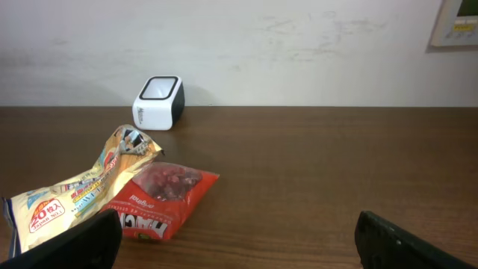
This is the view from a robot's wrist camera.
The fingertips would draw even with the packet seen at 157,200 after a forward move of 14.6 centimetres.
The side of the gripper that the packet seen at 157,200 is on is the left.
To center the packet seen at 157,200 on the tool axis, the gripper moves 9.1 centimetres left and 11.2 centimetres down.
